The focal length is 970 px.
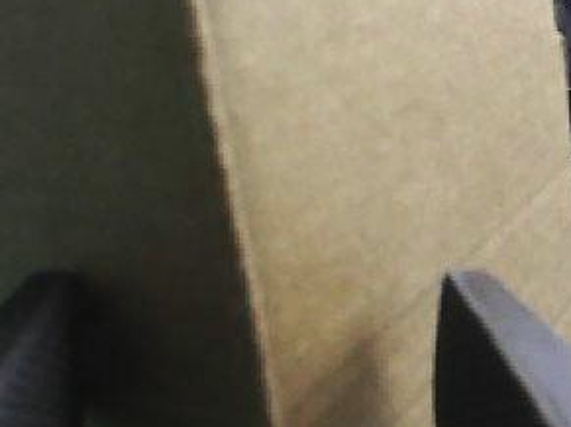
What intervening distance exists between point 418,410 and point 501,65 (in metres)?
0.059

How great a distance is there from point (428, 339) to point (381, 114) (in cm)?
3.5

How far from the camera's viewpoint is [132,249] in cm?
11.3

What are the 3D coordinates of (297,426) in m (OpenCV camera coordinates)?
(0.001, 0.024, 0.116)

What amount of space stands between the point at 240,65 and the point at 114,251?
0.028 meters

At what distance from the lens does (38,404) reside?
0.100 m

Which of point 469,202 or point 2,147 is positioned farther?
point 469,202

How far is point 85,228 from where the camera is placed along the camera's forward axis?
0.116m

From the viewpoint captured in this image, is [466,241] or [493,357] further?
[466,241]

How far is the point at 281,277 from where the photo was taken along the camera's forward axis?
0.111 metres

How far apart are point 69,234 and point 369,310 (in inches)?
1.56

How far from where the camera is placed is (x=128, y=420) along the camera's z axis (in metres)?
0.123

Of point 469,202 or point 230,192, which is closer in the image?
point 230,192

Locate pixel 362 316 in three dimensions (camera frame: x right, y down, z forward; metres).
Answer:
(0.010, 0.013, 0.127)

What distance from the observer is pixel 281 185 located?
0.111m

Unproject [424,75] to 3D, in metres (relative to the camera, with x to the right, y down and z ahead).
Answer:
(0.020, -0.020, 0.139)

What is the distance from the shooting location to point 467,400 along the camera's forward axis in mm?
109

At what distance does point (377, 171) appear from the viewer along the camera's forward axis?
12.9 cm

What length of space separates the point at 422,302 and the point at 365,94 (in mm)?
33

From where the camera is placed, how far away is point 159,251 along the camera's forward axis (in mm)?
110
